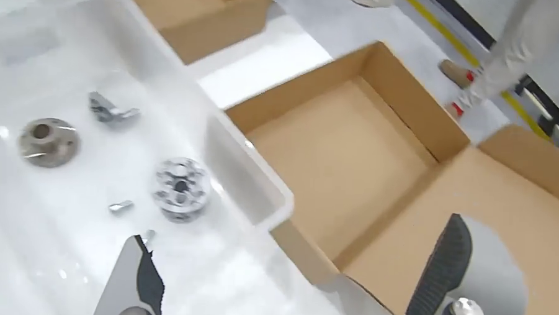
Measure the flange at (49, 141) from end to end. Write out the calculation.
Physical size ≈ 5.2 cm
Edge pixels: (36, 165), (62, 121)
Size in pixels = sqrt((62 - 36)^2 + (165 - 121)^2) = 51 px
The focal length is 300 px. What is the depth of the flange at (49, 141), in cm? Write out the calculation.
Depth = focal length * physical size / size in pixels = 300 * 5.2 / 51 = 30.6 cm
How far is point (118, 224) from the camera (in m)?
0.304
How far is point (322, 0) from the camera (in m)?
1.522
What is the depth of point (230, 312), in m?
0.310
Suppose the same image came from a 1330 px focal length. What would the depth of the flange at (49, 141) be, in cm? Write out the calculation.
Depth = focal length * physical size / size in pixels = 1330 * 5.2 / 51 = 135.6 cm
